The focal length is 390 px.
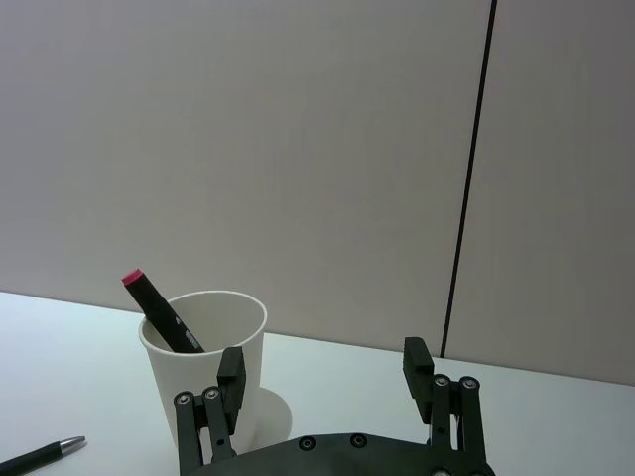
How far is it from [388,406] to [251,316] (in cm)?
15.9

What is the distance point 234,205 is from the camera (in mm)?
424

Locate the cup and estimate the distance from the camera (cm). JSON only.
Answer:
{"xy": [168, 383], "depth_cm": 25.7}

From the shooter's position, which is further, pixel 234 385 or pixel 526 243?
pixel 526 243

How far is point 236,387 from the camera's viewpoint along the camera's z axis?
14.9cm

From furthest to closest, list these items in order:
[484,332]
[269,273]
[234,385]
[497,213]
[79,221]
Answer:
[79,221] → [269,273] → [484,332] → [497,213] → [234,385]

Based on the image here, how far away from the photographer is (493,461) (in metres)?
0.306

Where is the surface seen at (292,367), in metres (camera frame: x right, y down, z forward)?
(-0.024, 0.137, 0.414)

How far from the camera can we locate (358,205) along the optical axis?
38.9 centimetres

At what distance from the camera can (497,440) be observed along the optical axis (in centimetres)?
32.5

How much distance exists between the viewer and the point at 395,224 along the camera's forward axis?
0.386m

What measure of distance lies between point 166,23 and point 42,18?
0.460ft

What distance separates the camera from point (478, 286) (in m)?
0.386

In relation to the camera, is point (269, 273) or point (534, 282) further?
point (269, 273)

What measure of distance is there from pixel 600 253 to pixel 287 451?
1.184 feet

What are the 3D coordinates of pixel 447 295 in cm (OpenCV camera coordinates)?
(13.5, 5.8, 39.8)

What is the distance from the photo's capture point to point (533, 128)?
326mm

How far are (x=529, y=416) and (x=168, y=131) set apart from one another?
0.447 metres
